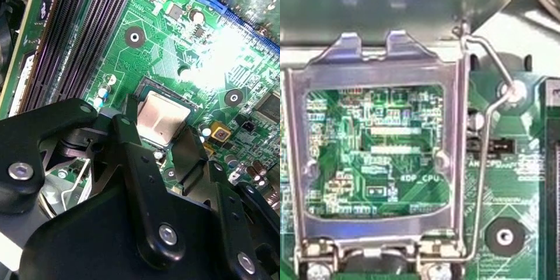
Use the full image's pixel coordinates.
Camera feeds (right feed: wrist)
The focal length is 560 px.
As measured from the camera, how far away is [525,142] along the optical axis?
0.17 m

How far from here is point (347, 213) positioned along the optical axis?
0.544 feet

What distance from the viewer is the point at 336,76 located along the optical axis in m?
0.14

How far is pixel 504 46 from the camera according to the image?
180 mm

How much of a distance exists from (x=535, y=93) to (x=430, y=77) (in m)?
0.04

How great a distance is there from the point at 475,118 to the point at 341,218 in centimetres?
5.0

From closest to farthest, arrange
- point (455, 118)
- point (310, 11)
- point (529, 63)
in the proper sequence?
point (310, 11), point (455, 118), point (529, 63)

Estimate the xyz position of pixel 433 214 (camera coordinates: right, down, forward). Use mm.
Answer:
(4, 22, 166)

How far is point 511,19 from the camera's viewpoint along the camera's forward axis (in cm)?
18.0

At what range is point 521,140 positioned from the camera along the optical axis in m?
0.17

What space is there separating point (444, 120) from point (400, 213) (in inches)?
1.21

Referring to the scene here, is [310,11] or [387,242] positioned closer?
[310,11]

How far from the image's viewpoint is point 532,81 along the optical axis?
172 millimetres

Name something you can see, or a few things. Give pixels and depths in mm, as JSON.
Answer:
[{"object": "load plate", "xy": [376, 157], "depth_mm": 167}]

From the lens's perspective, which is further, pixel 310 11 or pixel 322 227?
pixel 322 227

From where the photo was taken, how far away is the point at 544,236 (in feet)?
0.57

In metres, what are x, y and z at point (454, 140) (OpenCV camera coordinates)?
(0.009, 0.000, 0.160)

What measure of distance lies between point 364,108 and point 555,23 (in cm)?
6.7
